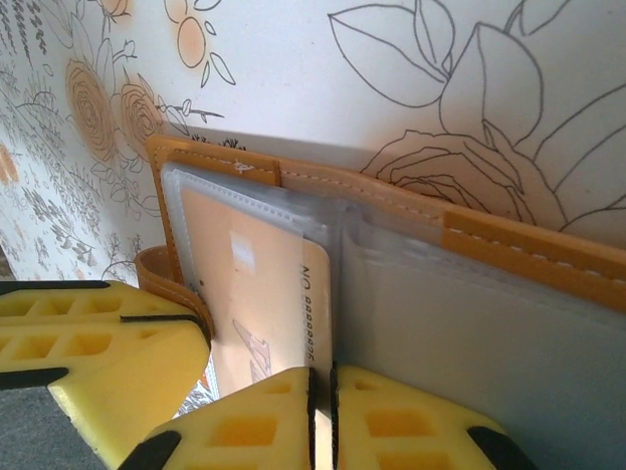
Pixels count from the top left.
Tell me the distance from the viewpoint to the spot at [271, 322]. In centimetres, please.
9.7 cm
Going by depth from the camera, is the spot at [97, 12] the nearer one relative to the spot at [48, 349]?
No
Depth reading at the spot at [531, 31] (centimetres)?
5.2 cm
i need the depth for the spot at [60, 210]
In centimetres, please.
23.3 cm
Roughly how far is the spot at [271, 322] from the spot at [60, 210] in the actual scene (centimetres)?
19.9 cm
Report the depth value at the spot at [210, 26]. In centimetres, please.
9.3 cm
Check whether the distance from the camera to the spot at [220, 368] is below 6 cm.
No
